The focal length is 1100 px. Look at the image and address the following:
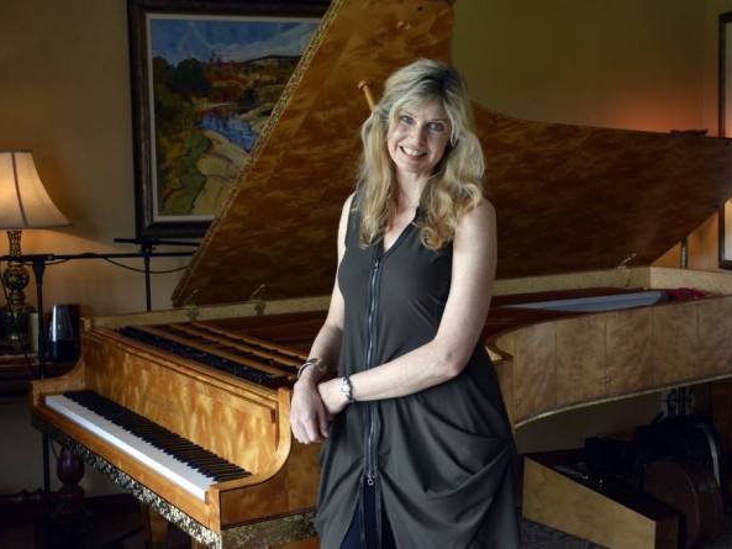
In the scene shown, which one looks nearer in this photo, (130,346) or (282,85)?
(130,346)

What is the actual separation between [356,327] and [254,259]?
1472mm

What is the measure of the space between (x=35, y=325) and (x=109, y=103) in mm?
962

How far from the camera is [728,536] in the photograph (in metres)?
4.41

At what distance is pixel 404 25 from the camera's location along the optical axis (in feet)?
8.52

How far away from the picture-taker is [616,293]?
4.38 m

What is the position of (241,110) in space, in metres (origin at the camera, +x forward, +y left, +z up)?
(4.64, 0.52, 0.69)

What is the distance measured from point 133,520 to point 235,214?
1.94 metres

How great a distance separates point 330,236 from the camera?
3.51 meters

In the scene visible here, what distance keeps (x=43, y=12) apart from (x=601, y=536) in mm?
2981

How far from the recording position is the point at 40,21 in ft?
14.4

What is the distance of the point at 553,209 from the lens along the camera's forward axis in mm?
3992

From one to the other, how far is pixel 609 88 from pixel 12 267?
2.87 metres

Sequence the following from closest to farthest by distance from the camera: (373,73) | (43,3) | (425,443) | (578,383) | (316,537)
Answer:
1. (425,443)
2. (316,537)
3. (373,73)
4. (578,383)
5. (43,3)

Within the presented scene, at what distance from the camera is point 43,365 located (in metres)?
3.44

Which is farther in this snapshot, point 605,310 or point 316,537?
point 605,310

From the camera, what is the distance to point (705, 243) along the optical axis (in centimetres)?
537

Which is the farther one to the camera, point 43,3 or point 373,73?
point 43,3

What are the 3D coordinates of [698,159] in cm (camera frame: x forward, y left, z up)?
(398, -120, 42)

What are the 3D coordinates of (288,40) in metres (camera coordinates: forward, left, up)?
(4.67, 0.33, 0.99)

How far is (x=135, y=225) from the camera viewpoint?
15.0ft

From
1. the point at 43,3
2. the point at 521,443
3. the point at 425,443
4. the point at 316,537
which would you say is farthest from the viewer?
the point at 521,443

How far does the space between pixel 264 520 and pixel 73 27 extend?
2.80 m
